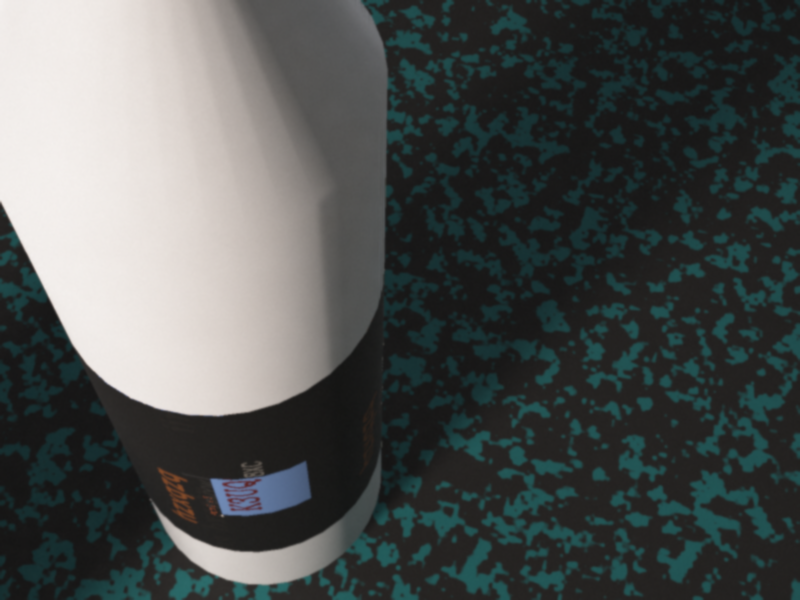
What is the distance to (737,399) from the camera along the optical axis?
46.3 cm

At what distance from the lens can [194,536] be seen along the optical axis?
15.17 inches

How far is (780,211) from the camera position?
1.668ft

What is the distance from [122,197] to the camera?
0.699 ft

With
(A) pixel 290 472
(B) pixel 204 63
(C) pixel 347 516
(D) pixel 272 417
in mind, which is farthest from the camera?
(C) pixel 347 516

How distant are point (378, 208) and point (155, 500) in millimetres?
166

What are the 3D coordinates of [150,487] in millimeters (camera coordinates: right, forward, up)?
(-80, 367, -60)

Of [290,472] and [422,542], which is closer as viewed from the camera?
[290,472]

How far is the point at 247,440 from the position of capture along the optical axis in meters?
0.30

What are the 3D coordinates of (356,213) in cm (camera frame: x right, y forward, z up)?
(-0.9, 24.6, 1.9)

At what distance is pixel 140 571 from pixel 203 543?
0.05 metres

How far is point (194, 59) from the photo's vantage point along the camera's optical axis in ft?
0.66

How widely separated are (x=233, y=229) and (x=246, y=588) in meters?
0.24

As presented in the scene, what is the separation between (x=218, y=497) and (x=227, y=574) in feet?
0.29

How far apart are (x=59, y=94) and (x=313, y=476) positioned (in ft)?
0.55

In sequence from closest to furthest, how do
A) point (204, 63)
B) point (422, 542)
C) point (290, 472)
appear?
point (204, 63) → point (290, 472) → point (422, 542)

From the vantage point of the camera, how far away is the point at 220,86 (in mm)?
204

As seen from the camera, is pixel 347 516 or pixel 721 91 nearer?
pixel 347 516

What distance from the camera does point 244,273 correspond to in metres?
0.23

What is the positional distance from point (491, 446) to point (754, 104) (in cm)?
21.8

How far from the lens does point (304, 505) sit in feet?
1.18

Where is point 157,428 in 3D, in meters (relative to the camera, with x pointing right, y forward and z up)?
(-0.064, 0.301, -0.034)

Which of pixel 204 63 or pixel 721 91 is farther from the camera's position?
pixel 721 91
